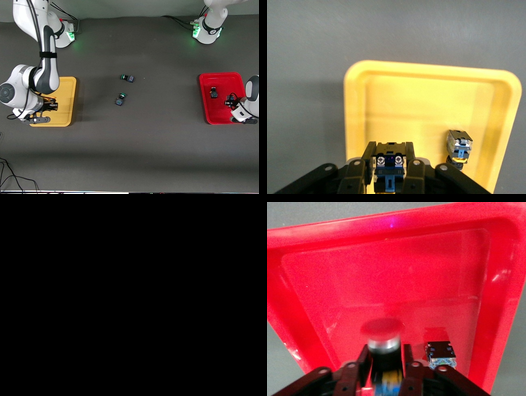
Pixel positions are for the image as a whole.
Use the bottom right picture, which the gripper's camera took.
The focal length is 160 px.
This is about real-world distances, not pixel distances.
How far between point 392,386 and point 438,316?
107 mm

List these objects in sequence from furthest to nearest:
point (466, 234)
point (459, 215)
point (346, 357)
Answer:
point (346, 357), point (466, 234), point (459, 215)

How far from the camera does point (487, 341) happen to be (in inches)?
7.69

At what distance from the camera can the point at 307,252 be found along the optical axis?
0.161 metres

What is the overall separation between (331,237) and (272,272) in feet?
0.275

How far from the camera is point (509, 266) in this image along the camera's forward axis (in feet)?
0.467

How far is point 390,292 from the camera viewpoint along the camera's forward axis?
185 millimetres

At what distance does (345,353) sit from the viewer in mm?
239

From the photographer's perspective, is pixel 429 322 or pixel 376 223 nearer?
pixel 376 223

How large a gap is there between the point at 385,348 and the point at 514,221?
0.145 meters

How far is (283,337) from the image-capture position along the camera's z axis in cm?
18.4

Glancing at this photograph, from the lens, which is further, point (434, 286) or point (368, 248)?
point (434, 286)

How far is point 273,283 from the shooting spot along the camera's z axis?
16.4 centimetres

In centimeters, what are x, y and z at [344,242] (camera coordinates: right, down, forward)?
(-5.3, -5.7, 15.4)

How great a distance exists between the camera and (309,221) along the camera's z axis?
147 millimetres

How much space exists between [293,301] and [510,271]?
0.765ft

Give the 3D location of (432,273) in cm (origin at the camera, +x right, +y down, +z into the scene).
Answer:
(3.8, -2.9, 17.3)

